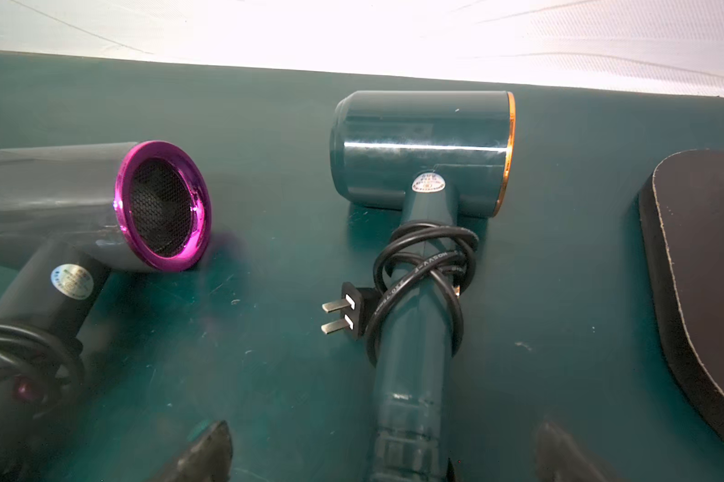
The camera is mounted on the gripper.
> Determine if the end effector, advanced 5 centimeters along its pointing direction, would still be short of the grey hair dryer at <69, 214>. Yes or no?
yes
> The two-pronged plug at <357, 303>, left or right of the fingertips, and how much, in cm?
Around 1.3 centimeters left.
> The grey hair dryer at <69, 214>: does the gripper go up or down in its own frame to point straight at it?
The gripper should go up.
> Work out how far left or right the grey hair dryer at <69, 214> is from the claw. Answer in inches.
Close to 7.0 inches left.
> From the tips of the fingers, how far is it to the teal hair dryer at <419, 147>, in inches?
It's 6.4 inches.
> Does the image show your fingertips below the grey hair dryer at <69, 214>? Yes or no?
Yes.
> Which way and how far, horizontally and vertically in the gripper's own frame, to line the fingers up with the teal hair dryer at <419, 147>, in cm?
Move 2.4 centimeters right and 6.1 centimeters up.
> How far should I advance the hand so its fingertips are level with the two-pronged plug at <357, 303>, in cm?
Around 8.2 centimeters forward.
